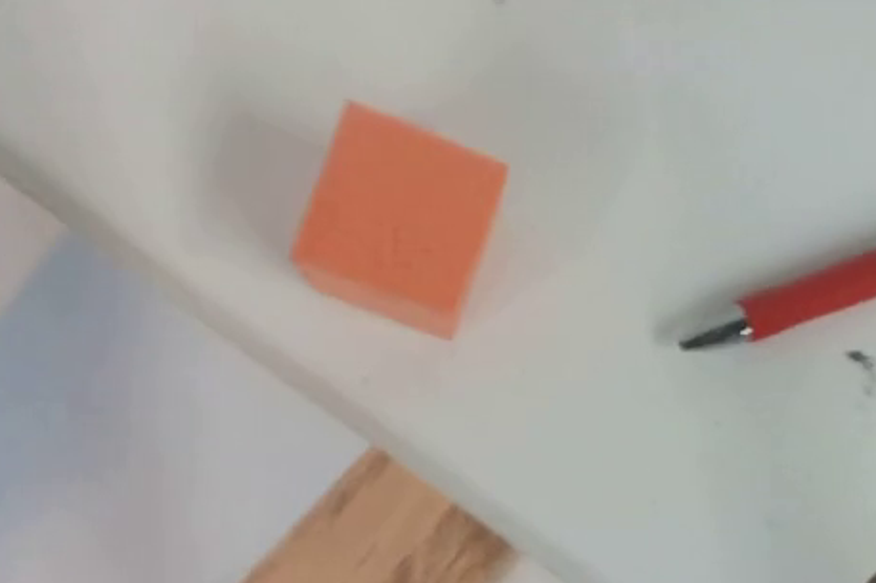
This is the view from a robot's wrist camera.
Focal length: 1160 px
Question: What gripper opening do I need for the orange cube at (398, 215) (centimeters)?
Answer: 3.7

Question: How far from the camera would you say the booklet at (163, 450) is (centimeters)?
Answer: 25.8

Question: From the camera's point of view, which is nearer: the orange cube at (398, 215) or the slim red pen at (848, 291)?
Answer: orange cube

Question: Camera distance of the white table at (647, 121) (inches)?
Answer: 11.0

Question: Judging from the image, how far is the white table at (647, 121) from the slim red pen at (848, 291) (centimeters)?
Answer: 6.4

